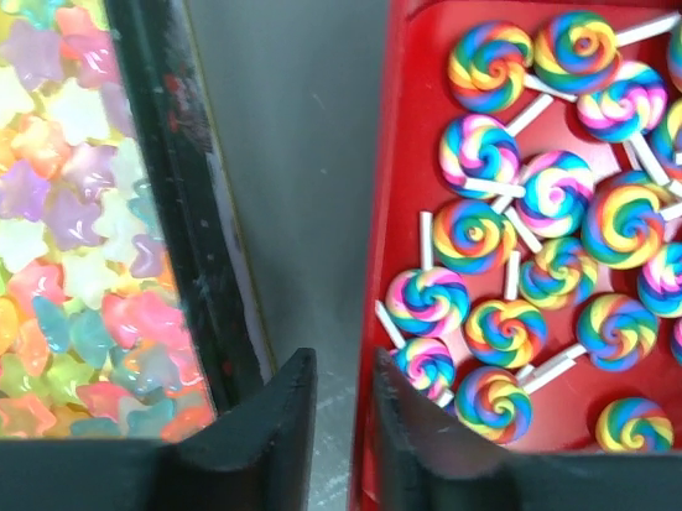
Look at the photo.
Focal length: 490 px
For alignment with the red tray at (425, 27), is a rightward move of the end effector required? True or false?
True

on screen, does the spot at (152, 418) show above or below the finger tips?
Below

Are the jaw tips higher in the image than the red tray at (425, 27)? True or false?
False

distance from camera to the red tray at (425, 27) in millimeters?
152 mm

